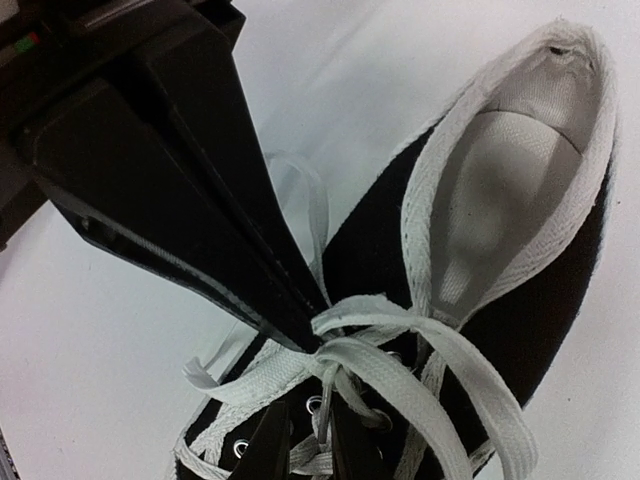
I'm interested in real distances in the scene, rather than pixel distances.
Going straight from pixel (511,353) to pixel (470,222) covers 5 centimeters.
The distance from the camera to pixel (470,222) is 11 centimeters.
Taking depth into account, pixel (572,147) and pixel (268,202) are 10 centimeters apart.
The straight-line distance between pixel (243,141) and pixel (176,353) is 14 centimeters.
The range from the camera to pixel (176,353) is 17 centimeters.
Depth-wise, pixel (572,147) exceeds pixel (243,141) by 2 centimeters.
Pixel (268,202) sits 7 centimeters from the camera.
